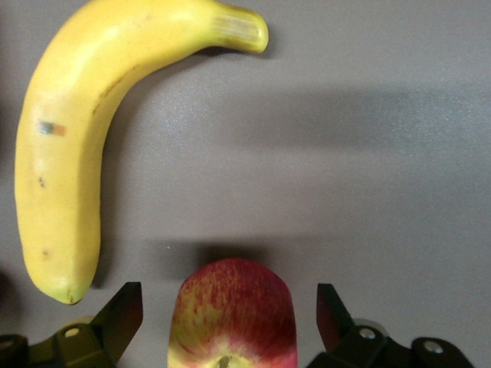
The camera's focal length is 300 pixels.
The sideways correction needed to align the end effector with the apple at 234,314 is 0.4 cm right.
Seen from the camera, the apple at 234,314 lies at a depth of 12.9 cm.
